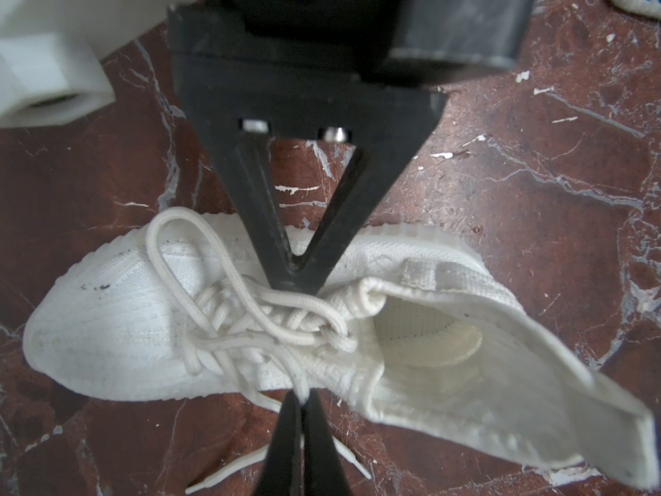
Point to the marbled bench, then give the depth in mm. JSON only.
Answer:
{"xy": [531, 193], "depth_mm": 184}

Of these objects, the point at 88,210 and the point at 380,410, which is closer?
the point at 380,410

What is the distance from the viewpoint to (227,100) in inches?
2.57

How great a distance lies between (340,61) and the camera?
63 mm

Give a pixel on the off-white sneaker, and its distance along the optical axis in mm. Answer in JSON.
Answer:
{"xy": [102, 325], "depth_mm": 132}

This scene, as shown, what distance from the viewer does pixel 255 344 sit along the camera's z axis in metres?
0.112

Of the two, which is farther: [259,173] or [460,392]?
[460,392]

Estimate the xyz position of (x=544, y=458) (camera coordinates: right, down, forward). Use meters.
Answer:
(0.062, 0.058, 0.089)

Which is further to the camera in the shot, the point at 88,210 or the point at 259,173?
the point at 88,210

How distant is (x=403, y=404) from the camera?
0.358ft

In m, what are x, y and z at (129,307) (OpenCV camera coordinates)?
(-0.103, 0.028, 0.131)

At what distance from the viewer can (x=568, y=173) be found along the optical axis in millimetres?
186

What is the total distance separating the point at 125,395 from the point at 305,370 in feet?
0.313

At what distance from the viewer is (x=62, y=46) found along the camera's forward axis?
72 mm

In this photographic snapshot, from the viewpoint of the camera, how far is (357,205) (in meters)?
0.086

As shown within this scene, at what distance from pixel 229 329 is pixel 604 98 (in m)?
0.249

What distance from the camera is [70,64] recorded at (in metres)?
0.075

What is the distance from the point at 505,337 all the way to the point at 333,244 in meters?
0.059

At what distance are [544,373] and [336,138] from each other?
83 millimetres

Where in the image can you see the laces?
(251,331)
